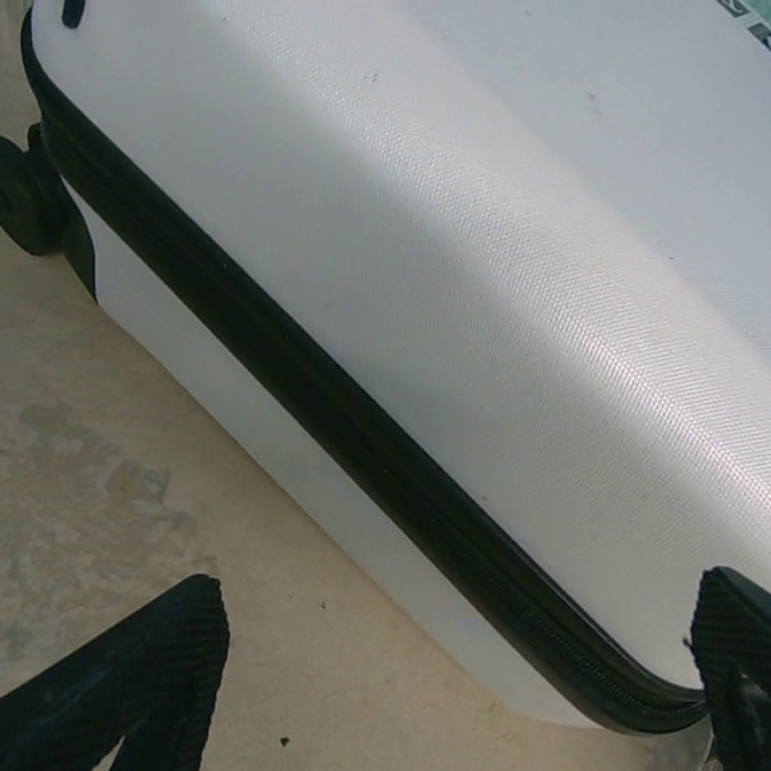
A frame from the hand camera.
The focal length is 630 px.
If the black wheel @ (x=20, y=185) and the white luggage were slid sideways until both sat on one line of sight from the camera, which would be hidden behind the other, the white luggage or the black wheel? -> the black wheel
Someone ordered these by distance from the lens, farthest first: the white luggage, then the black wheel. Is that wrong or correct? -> wrong
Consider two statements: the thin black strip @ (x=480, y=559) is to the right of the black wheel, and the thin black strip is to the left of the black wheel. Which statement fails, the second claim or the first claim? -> the second claim
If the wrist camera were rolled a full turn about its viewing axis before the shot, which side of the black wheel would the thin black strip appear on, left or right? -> right
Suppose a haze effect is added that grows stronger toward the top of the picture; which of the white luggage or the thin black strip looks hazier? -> the white luggage
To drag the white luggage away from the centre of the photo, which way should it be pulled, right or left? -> right
